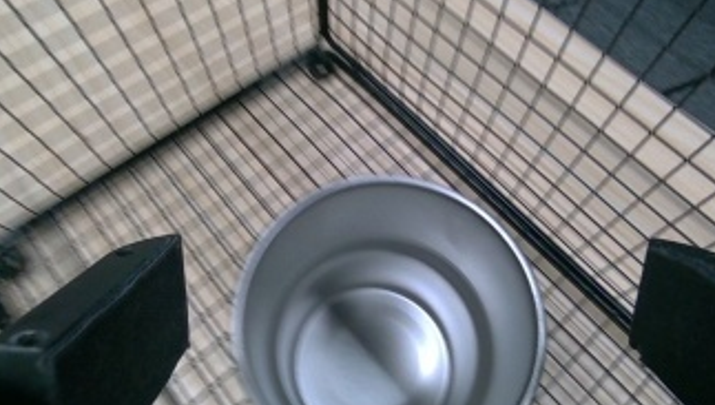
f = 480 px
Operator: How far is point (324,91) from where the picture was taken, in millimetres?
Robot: 266 millimetres, roughly.
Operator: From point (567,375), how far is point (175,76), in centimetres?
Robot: Straight line: 22.2 centimetres.
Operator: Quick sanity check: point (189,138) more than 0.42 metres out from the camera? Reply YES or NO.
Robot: NO
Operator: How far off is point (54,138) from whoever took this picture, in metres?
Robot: Close to 0.213 metres.
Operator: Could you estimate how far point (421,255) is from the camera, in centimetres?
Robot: It's about 16.3 centimetres away.
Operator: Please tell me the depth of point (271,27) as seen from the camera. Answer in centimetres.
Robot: It's 24.8 centimetres away.
